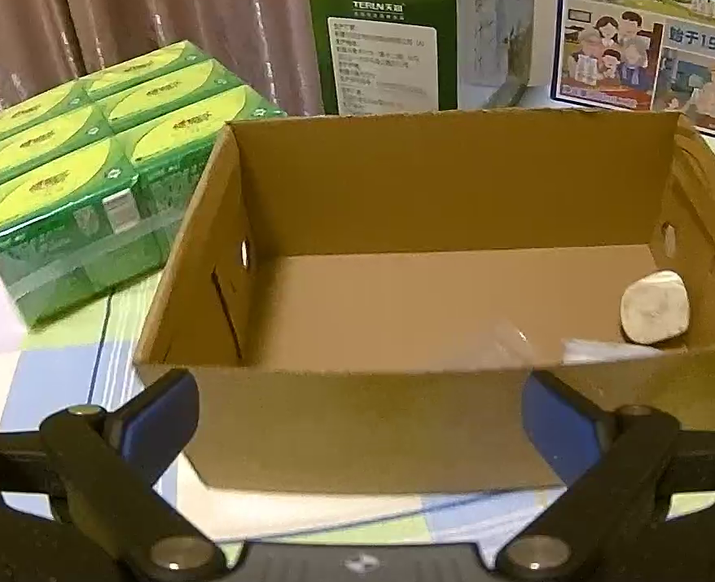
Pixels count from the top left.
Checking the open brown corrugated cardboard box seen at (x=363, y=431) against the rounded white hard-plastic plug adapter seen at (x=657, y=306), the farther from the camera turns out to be the rounded white hard-plastic plug adapter.
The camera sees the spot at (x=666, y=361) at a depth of 0.24 m.
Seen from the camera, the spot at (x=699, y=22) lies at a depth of 0.50 m.
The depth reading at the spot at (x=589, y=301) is 0.44 m.
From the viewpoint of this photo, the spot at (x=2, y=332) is 0.45 m away.
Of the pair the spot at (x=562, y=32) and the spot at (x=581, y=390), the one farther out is the spot at (x=562, y=32).
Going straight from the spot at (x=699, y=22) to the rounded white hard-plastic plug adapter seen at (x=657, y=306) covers 0.34 m.
